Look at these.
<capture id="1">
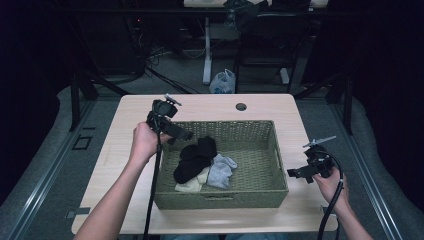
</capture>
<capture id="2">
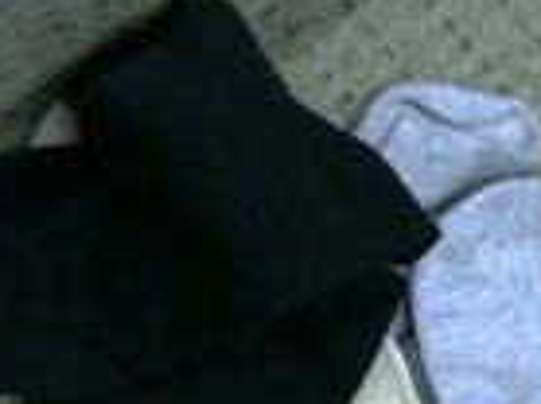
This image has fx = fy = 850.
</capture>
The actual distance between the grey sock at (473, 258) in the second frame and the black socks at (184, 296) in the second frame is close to 0.089 m.
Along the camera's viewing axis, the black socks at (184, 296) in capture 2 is 0.241 m out.
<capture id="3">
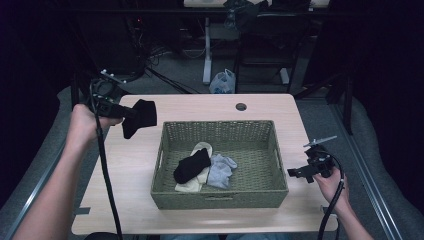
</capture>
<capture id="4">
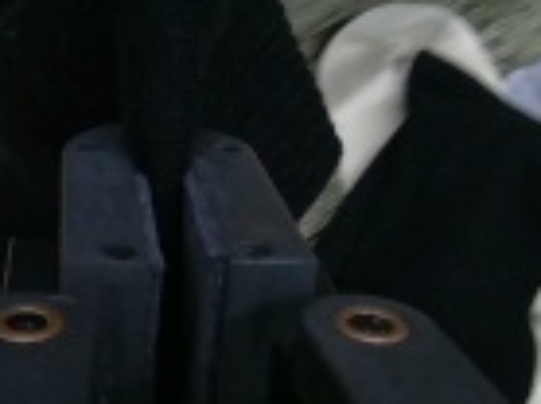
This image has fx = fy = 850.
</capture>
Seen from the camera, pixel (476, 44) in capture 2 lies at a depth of 0.331 m.
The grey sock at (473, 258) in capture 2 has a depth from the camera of 0.271 m.
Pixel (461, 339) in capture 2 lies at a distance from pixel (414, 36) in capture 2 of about 0.117 m.
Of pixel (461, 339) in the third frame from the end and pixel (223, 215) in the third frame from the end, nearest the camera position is pixel (223, 215) in the third frame from the end.
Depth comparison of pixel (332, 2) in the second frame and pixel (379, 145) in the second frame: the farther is pixel (332, 2) in the second frame.
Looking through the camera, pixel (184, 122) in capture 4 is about 0.103 m away.
